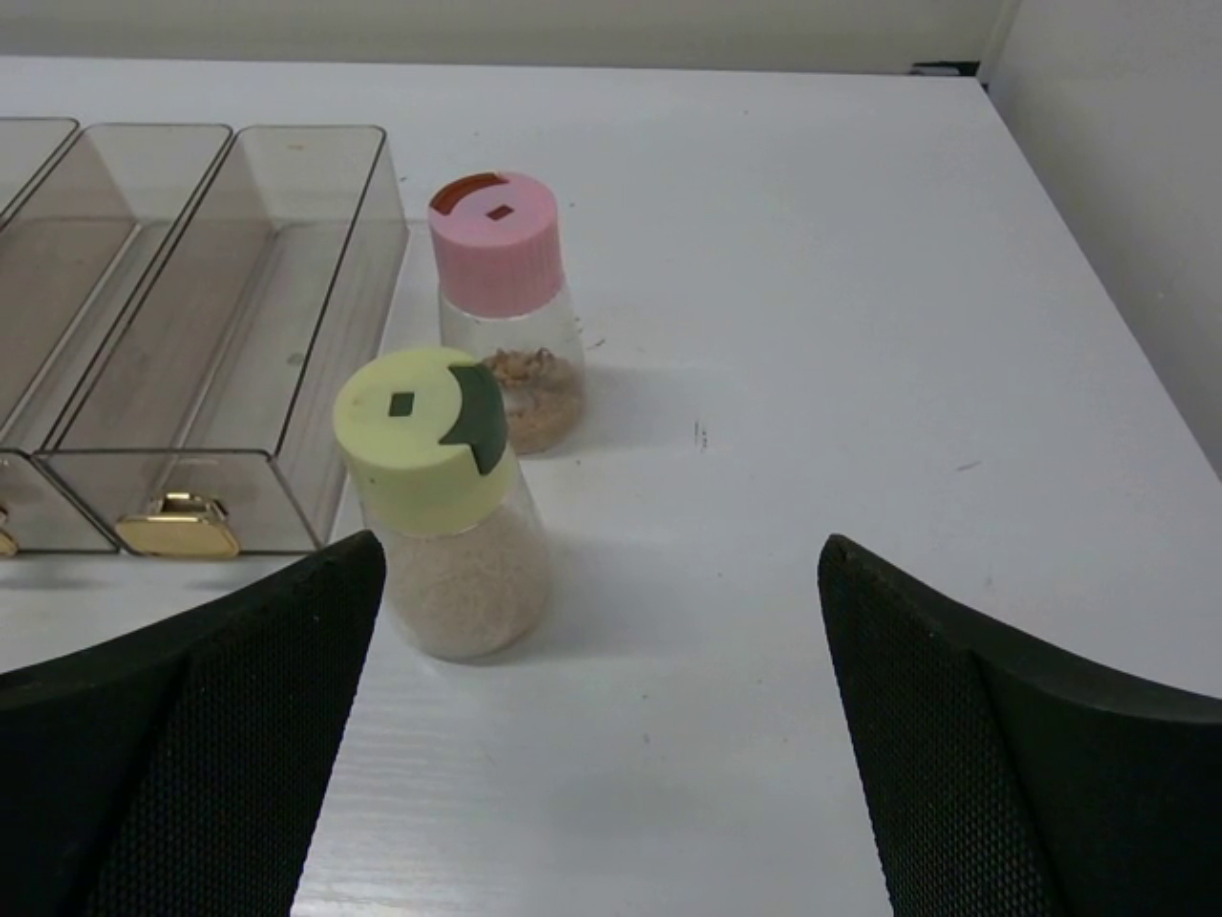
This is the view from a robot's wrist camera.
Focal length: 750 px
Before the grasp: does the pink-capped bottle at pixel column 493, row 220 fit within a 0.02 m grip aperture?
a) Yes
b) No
b
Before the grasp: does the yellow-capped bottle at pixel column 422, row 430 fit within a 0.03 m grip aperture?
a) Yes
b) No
b
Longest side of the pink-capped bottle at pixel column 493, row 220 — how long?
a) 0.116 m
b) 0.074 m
a
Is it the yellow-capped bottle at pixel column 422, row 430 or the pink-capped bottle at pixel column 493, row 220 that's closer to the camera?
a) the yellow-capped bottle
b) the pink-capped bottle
a
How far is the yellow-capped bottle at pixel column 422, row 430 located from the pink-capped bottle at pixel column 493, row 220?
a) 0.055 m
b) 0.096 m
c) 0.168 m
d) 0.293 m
b
